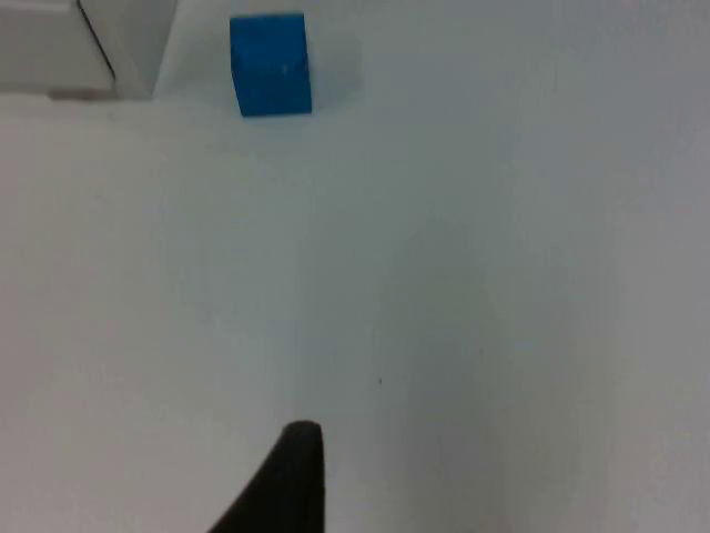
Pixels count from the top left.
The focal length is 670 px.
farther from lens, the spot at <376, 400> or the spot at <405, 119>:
spot at <405, 119>
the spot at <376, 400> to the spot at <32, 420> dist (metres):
0.19
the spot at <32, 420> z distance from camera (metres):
0.38
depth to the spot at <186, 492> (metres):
0.36
